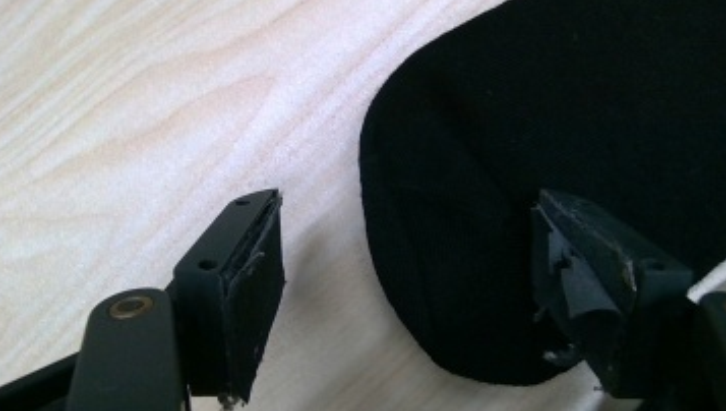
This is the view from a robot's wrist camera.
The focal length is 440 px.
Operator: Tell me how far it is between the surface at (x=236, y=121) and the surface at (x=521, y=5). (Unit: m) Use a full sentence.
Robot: From the surface at (x=236, y=121) to the surface at (x=521, y=5) it is 0.087 m.
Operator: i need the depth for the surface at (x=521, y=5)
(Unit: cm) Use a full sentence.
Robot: The surface at (x=521, y=5) lies at roughly 12.2 cm from the camera.
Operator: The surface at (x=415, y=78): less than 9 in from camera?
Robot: Yes.
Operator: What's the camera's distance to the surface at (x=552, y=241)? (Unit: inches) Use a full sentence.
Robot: From where the picture was taken, the surface at (x=552, y=241) is about 3.3 in away.
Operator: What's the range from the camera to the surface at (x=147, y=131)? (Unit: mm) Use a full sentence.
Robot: The surface at (x=147, y=131) lies at roughly 128 mm from the camera.
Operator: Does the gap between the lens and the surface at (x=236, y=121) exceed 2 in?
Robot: Yes.
